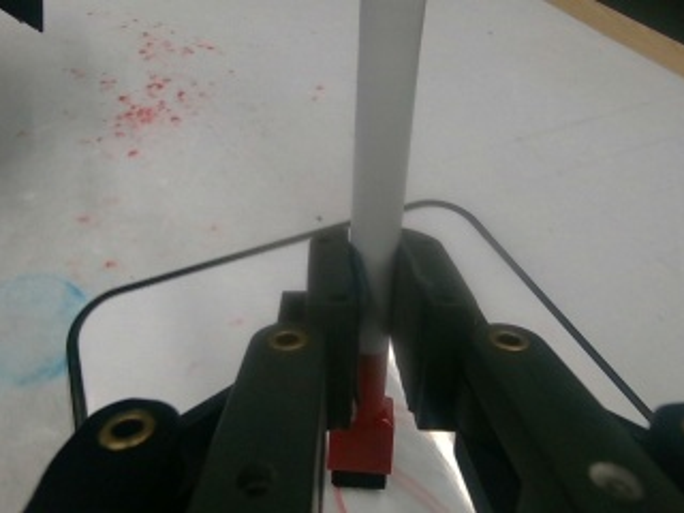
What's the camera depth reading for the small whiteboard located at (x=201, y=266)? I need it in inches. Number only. 6.8
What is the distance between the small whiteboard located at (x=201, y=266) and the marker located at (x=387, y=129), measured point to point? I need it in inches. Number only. 4.3
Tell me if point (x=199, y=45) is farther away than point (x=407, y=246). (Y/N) Y.
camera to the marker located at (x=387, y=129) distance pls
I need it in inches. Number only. 3.3
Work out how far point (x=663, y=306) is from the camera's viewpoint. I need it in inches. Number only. 7.1
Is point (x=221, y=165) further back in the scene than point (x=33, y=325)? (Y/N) Y.
